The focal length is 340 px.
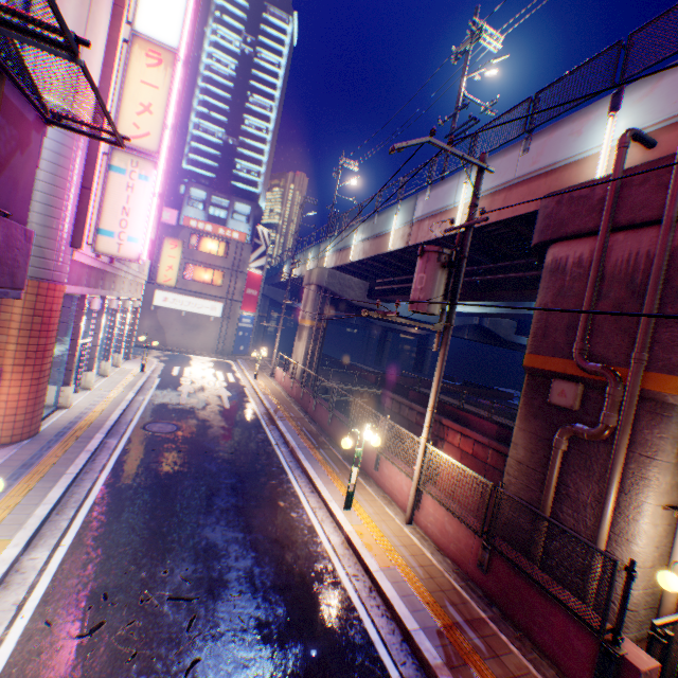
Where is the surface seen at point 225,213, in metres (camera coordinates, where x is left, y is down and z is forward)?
(20.03, -22.08, 59.62)

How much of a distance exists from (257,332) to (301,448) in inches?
1549

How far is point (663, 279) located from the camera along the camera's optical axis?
20.6ft

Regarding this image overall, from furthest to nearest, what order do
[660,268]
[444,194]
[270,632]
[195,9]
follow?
[195,9] → [444,194] → [660,268] → [270,632]

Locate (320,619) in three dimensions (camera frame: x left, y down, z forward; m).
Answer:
(0.32, 4.83, 5.85)

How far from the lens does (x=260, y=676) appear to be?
473cm

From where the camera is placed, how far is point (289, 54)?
61125 mm

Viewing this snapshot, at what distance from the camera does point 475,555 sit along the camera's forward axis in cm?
727

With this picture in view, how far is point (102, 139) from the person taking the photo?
6055mm

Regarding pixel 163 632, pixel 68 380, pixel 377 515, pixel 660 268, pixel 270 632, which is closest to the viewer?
pixel 163 632

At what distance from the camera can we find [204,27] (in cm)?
5578

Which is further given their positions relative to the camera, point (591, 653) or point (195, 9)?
point (195, 9)

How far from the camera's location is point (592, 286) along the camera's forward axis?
282 inches

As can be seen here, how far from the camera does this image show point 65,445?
31.8 feet

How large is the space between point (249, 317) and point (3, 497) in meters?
30.8

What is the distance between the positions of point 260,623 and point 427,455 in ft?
17.0

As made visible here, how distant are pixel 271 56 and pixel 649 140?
72.2 meters

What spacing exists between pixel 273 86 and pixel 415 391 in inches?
2445

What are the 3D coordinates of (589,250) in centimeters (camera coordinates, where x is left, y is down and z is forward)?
(-562, -198, 761)

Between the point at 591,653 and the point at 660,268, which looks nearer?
the point at 591,653

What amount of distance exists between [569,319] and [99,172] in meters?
13.4

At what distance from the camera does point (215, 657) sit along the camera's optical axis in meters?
4.87
